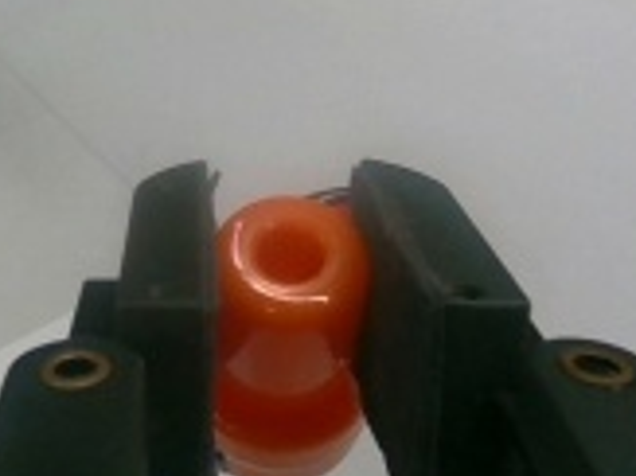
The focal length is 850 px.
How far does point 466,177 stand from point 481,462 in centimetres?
22.1

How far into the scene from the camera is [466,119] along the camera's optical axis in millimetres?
321

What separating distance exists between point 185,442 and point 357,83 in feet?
0.908

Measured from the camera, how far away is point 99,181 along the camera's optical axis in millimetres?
291

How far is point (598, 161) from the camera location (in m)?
0.303

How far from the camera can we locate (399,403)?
3.29 inches

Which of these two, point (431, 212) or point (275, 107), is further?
point (275, 107)

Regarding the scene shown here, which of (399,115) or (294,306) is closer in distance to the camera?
(294,306)

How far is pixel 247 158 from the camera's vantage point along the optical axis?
0.990 ft

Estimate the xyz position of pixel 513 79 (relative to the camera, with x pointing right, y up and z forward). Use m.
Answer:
(0.075, 0.062, 0.341)

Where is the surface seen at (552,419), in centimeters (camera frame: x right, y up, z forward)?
(1.8, -1.4, 6.9)

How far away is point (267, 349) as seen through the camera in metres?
0.092

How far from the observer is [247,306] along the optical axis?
9.0 cm

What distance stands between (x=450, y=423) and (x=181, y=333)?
1.00 inches

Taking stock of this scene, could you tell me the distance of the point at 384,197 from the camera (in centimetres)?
9.4

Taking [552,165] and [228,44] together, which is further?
[228,44]

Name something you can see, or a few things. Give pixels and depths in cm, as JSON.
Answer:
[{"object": "stamp", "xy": [286, 306], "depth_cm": 9.0}]

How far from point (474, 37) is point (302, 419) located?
0.299m
